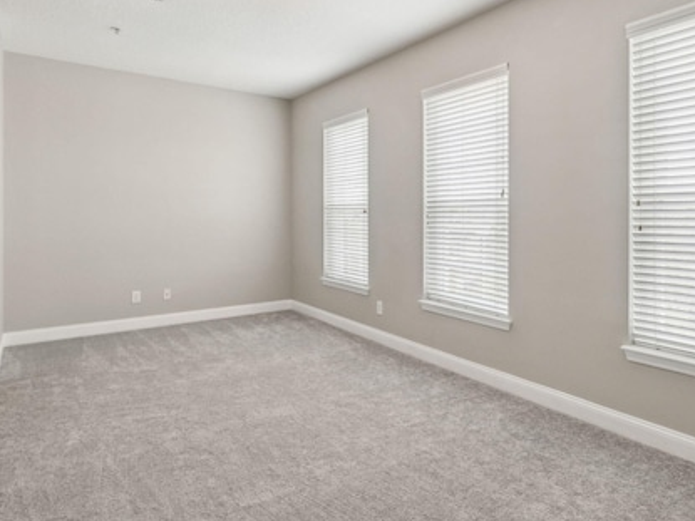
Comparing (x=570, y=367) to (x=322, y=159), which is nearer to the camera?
(x=570, y=367)

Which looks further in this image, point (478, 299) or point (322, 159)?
point (322, 159)

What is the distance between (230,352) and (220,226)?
197 centimetres

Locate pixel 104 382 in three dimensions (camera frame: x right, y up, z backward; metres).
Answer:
(-1.81, -0.90, -4.04)

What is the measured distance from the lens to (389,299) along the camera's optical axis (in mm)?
4853

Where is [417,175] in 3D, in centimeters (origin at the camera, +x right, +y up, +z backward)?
(63, 76, -439)

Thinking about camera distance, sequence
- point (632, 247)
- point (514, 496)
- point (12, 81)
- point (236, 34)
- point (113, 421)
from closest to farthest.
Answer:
point (514, 496) < point (632, 247) < point (113, 421) < point (236, 34) < point (12, 81)

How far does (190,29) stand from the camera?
418 centimetres

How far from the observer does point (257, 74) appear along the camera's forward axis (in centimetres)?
546

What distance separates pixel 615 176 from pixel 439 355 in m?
2.07

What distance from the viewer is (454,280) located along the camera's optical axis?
13.4 ft

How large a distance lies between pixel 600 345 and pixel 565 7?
6.92 feet

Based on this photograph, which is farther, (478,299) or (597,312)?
(478,299)

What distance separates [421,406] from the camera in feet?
11.1

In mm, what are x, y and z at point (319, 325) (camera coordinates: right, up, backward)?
(-301, -717, -5775)

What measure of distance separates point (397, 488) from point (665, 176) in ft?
6.84

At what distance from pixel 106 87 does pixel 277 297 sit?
3087 millimetres

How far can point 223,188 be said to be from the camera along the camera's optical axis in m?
6.23

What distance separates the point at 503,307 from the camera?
11.8 feet

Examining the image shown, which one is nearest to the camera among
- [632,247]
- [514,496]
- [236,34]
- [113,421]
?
[514,496]

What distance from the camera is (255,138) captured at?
21.0ft

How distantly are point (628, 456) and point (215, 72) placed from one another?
5095mm

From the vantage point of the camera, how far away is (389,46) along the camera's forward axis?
4.41 metres
